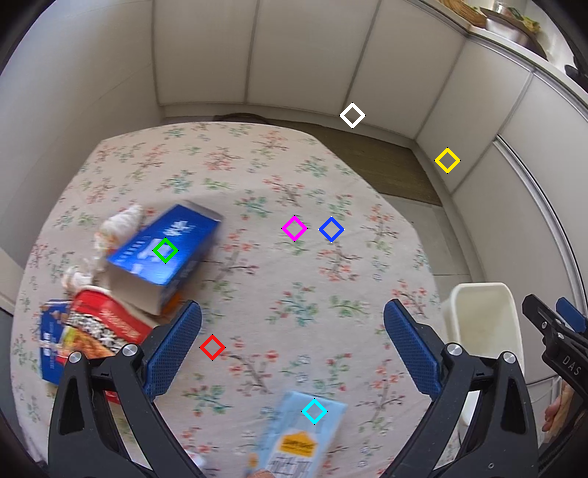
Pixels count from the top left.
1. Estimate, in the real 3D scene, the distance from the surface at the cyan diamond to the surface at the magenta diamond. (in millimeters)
197 millimeters
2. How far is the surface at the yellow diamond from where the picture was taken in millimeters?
712 millimeters
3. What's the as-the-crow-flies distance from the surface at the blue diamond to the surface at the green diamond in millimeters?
191 millimeters
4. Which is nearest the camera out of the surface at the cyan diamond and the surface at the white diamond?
the surface at the cyan diamond
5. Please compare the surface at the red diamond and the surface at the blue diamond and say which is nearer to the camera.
the surface at the red diamond
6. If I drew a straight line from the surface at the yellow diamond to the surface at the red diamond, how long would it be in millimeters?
962 millimeters
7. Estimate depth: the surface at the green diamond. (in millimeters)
159 millimeters
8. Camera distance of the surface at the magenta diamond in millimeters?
270 millimeters
